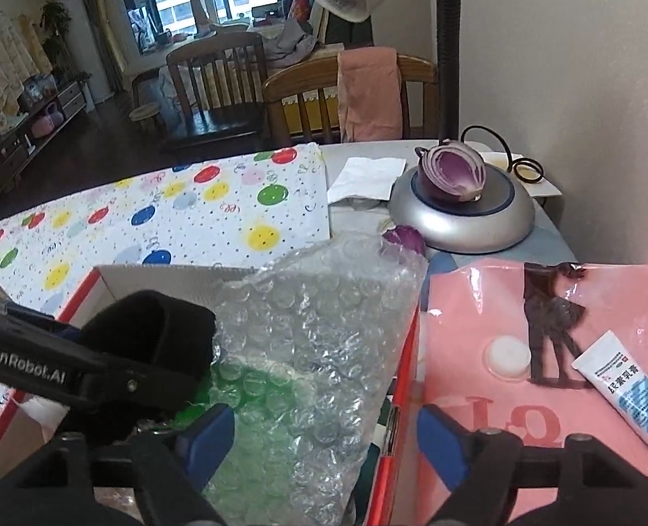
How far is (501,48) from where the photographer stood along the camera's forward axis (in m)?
0.576

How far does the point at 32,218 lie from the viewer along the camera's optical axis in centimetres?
66.3

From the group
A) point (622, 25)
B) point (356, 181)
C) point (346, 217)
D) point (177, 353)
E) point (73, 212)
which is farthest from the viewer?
point (73, 212)

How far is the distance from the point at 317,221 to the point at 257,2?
4589 millimetres

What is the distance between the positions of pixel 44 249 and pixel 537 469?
2.308 ft

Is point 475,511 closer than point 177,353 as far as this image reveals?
Yes

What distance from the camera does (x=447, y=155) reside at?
1.381ft

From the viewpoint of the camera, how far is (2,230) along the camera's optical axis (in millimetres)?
663

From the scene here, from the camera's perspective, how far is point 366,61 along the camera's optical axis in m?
0.923

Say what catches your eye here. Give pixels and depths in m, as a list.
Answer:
- halved red onion [454, 172]: 0.413 m
- pink bag [549, 381]: 0.287 m
- sock [152, 342]: 0.200 m
- white tube [627, 392]: 0.250 m

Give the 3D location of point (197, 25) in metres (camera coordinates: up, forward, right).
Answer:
(2.650, 3.897, -1.368)

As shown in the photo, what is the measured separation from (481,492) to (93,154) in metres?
3.472

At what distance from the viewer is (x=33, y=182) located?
277.5cm

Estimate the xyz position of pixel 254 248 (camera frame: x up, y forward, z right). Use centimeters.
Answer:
(1.7, 47.0, -7.9)

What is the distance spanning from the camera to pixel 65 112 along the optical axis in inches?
134.29

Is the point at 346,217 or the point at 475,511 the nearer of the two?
the point at 475,511

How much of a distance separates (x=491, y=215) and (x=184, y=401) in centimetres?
35.7

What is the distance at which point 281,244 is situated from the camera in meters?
0.467
